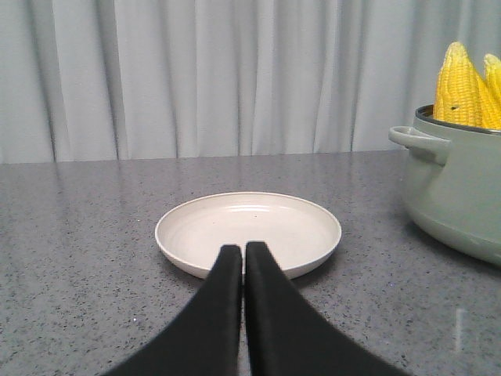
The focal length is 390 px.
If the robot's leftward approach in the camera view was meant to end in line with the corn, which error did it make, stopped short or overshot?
overshot
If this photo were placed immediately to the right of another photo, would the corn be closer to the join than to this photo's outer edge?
no
